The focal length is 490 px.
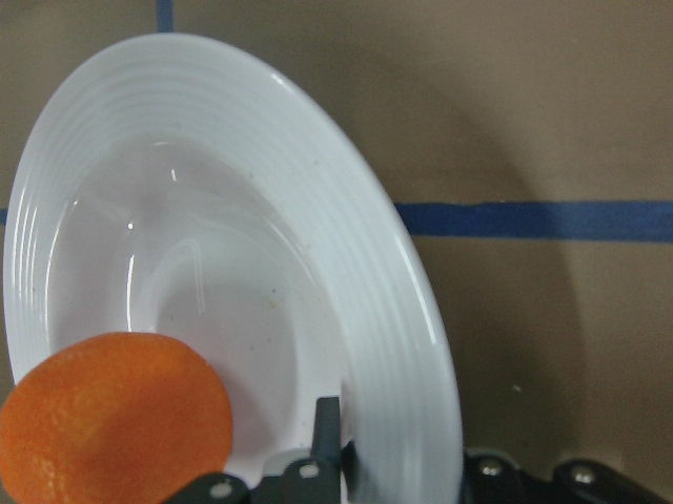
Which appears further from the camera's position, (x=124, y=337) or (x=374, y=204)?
(x=124, y=337)

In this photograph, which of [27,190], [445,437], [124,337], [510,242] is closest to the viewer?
[445,437]

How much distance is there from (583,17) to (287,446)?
0.130m

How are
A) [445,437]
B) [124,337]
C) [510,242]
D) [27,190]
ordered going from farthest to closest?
[27,190]
[124,337]
[510,242]
[445,437]

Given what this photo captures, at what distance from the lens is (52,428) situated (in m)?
0.141

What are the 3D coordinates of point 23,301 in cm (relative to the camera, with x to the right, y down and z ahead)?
(-14.2, 2.2, 21.9)

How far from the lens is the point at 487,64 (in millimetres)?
130

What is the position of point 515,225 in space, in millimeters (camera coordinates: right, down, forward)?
(47, -7, 131)

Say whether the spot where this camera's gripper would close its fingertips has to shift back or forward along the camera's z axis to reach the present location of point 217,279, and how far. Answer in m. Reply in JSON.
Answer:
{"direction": "forward", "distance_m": 0.025}

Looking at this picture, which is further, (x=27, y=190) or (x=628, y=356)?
(x=27, y=190)

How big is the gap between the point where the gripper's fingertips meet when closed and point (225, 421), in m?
0.053

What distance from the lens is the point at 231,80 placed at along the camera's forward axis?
138mm

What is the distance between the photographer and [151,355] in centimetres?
16.2

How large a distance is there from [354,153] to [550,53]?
0.183ft

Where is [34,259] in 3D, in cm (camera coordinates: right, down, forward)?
(-13.2, 0.3, 21.2)

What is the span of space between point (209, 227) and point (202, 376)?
5.4cm

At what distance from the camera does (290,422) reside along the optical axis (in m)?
0.141

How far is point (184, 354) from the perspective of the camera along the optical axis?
0.170 metres

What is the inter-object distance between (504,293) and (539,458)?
0.152 ft

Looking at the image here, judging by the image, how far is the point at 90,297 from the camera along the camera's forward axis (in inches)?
8.36

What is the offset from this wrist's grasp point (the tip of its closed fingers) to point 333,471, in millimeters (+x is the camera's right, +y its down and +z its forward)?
(-13, -9, -52)

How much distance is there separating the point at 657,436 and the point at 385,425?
0.220 feet

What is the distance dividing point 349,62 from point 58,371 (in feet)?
0.437

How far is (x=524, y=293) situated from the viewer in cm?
13.1

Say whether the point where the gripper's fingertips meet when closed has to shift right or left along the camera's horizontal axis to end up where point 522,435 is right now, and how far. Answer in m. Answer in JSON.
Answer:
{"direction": "right", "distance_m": 0.039}

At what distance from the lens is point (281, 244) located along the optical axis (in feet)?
0.532
